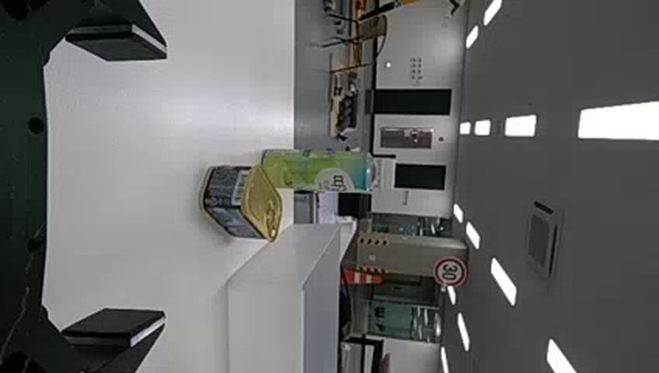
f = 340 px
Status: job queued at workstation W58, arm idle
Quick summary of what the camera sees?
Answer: A sideways view from a gripper camera of a white surface with a tin, a greenish bottle and a white box on it, in a large indoor space with ceiling lights.
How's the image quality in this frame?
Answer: Low-res and slightly soft
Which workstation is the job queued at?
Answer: W58
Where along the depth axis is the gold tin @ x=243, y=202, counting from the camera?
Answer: Estimated at 1.0 ft.
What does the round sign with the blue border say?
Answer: The border is red; it says 30
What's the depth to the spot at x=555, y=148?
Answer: Around 12.0 ft.
